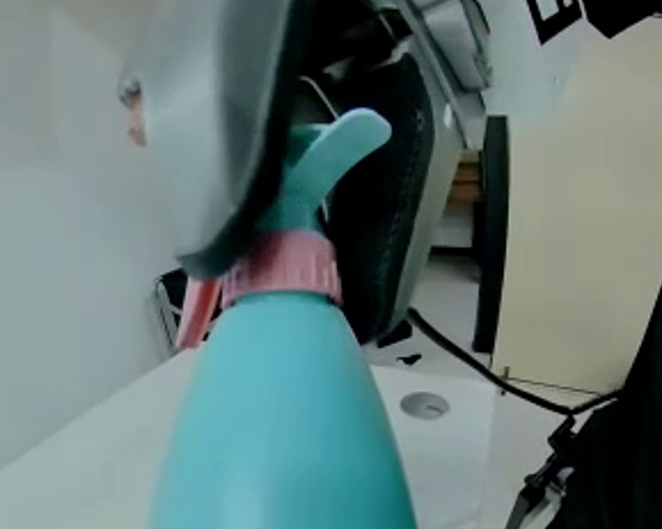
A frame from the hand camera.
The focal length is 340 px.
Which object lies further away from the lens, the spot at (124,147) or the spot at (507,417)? the spot at (507,417)
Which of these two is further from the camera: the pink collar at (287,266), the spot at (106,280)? the spot at (106,280)
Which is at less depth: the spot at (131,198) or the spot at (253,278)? the spot at (253,278)
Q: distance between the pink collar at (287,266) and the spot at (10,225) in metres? 1.25 m
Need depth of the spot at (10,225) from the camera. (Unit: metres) 0.85 m
